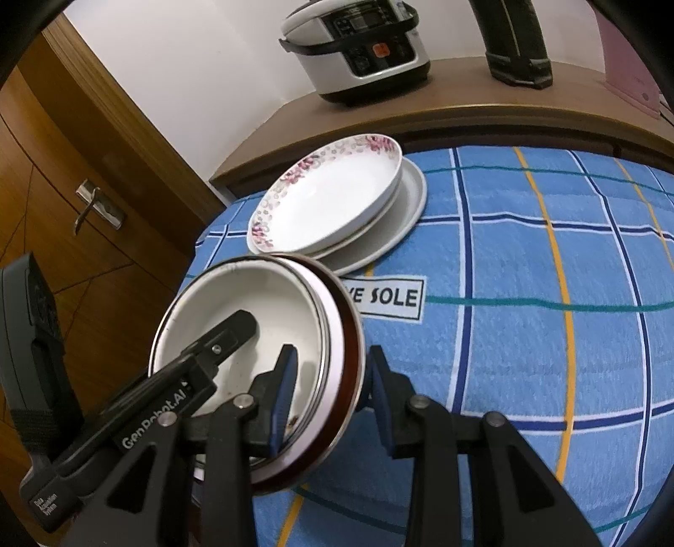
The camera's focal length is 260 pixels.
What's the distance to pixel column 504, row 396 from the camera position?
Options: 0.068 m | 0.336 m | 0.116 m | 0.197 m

0.116 m

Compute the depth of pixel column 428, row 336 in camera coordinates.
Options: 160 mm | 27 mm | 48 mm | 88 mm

160 mm

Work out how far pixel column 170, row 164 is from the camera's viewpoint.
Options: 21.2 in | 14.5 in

14.5 in

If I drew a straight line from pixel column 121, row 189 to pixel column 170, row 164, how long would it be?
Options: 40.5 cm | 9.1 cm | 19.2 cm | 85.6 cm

19.2 cm

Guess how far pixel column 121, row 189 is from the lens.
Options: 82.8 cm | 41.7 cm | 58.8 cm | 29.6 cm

41.7 cm

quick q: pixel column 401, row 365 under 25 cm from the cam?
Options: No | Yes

Yes

